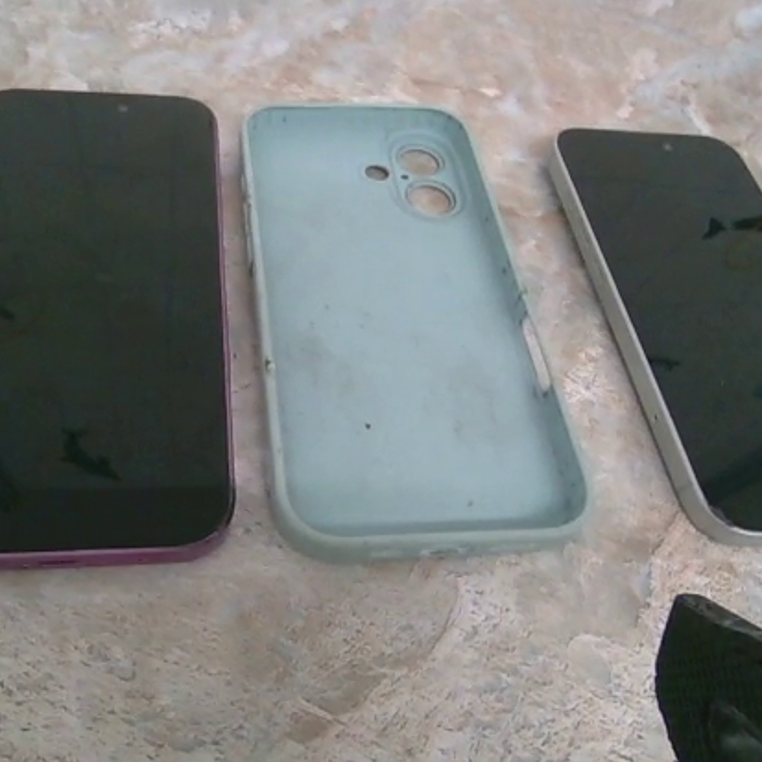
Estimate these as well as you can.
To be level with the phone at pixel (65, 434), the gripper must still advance 2.6 inches.
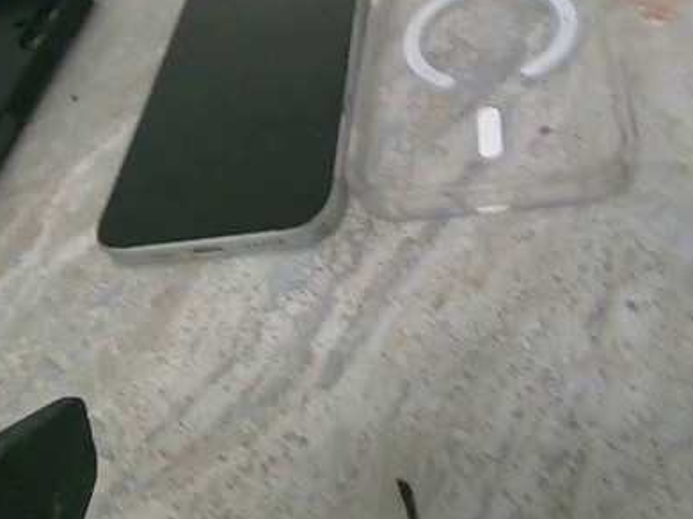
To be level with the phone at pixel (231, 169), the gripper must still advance 4.2 inches.
